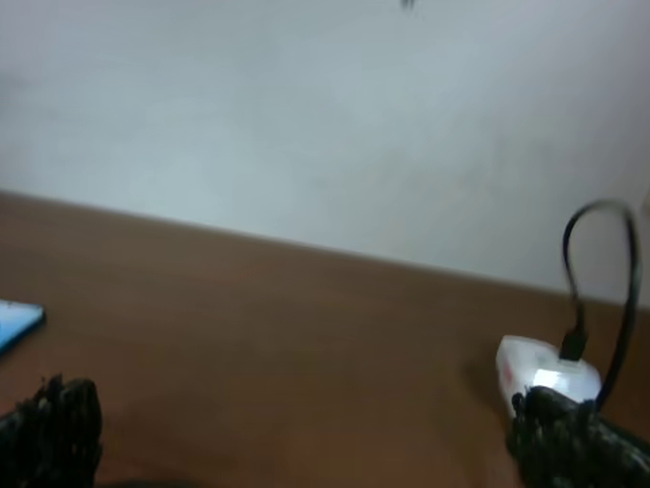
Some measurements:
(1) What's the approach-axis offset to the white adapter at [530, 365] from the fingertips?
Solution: About 0.210 m
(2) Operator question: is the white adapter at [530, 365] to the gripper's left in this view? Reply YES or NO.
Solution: NO
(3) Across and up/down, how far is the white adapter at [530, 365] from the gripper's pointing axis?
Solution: Right 0.173 m; down 0.166 m
